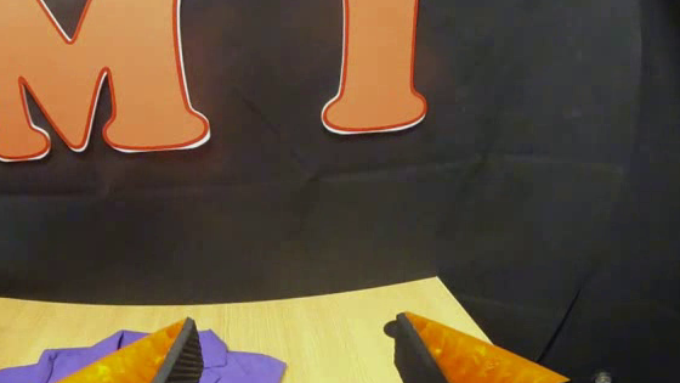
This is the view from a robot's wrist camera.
The 3D distance between the surface at 265,263 and the surface at 84,74 comes to 0.446 m.
The nearer to the camera, of the surface at 403,271 and the surface at 84,74, is the surface at 84,74.
The surface at 505,135 sits 0.613 m from the camera.
The direct distance between the surface at 312,381 and the surface at 202,49 works out to 0.547 m.
